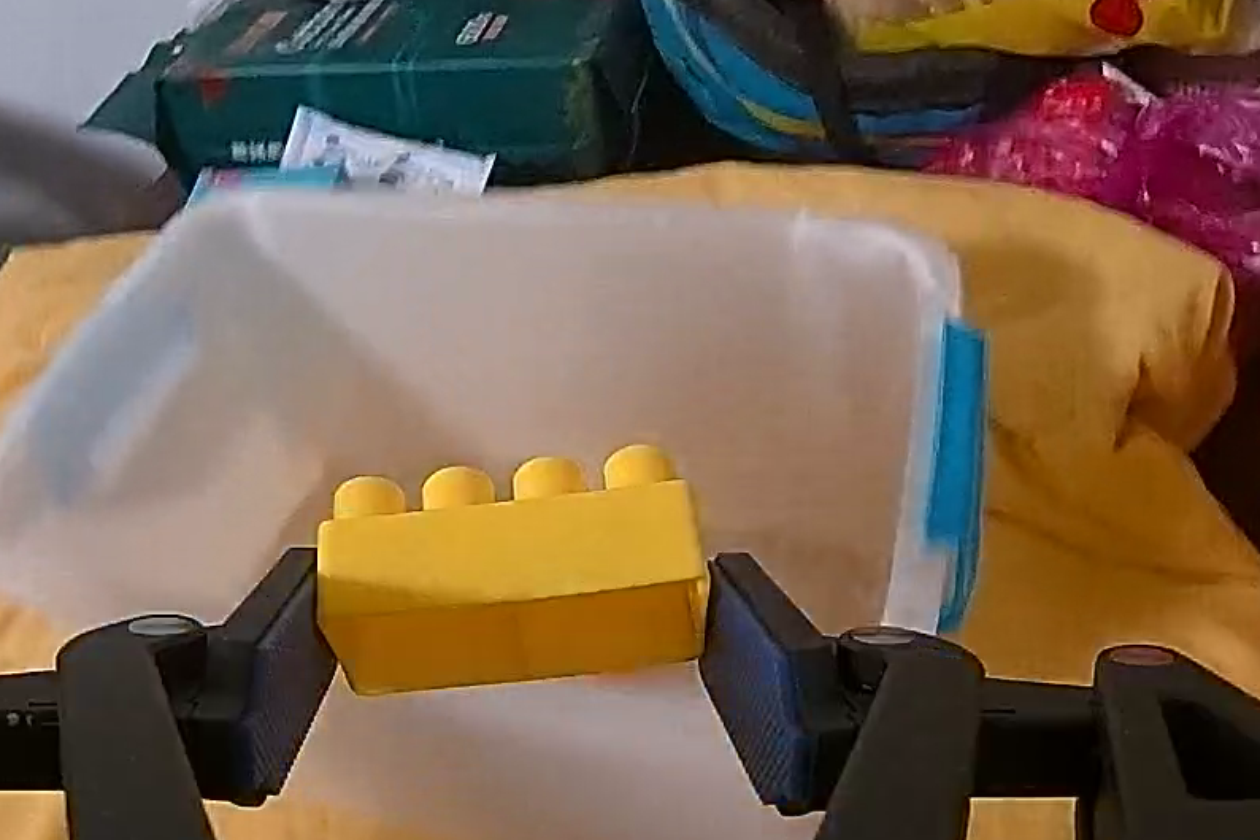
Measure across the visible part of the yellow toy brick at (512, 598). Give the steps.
Actual span ≈ 2.1 cm
Opposite edges: (502, 500), (522, 683)
Apparent span = √((522 − 502)² + (683 − 500)²) = 184 px
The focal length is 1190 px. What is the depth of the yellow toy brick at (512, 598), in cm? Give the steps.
Depth = focal length × actual span / apparent span = 1190 × 2.1 / 184 = 13.6 cm
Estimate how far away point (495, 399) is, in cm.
44.2
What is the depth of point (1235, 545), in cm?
34.9
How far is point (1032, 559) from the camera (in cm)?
39.1
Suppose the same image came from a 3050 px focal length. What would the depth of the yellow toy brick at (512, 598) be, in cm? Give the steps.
Depth = focal length × actual span / apparent span = 3050 × 2.1 / 184 = 34.8 cm
